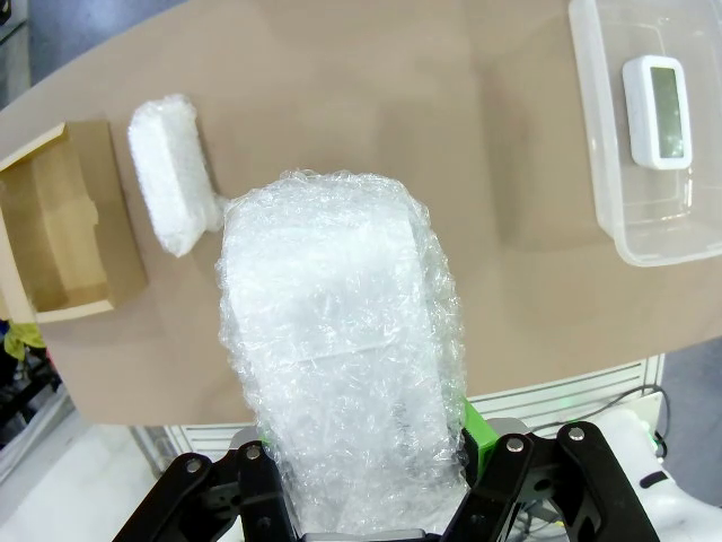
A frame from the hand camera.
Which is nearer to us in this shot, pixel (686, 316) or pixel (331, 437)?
Pixel (331, 437).

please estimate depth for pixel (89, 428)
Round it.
1.46 metres.

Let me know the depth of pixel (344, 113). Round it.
0.44 metres.

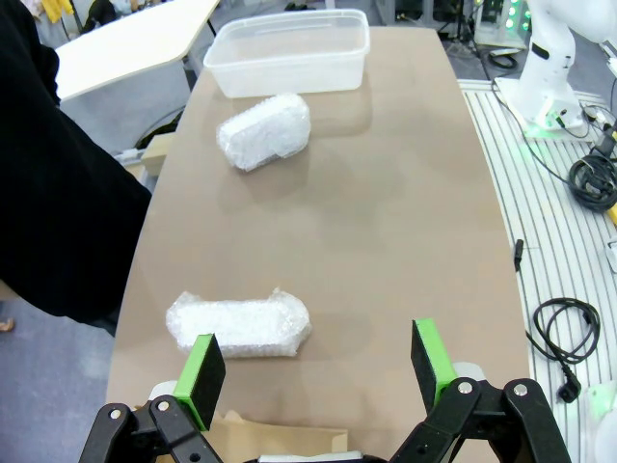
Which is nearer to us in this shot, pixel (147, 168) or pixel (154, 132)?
Pixel (147, 168).

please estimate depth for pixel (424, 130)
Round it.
0.59 metres.

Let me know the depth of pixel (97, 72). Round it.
0.93 metres.

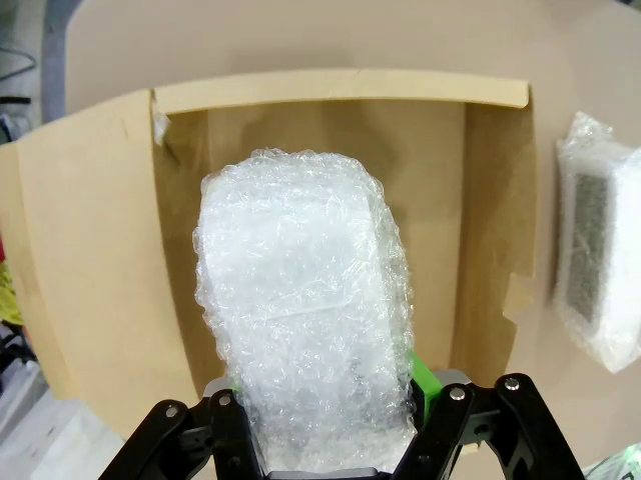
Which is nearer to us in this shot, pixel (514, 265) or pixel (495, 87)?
Pixel (495, 87).

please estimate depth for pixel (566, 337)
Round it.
0.29 metres.

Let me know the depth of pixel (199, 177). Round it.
0.22 metres.

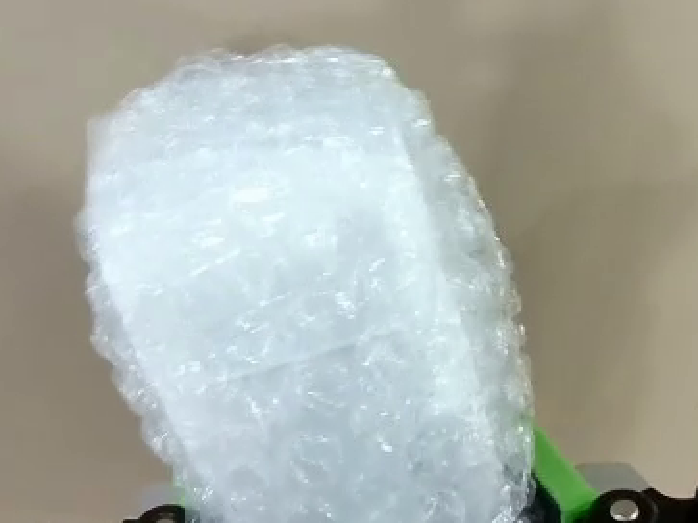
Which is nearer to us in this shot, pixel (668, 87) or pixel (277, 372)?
Pixel (277, 372).

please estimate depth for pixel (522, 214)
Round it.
0.18 metres.

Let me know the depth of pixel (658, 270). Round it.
0.19 metres.

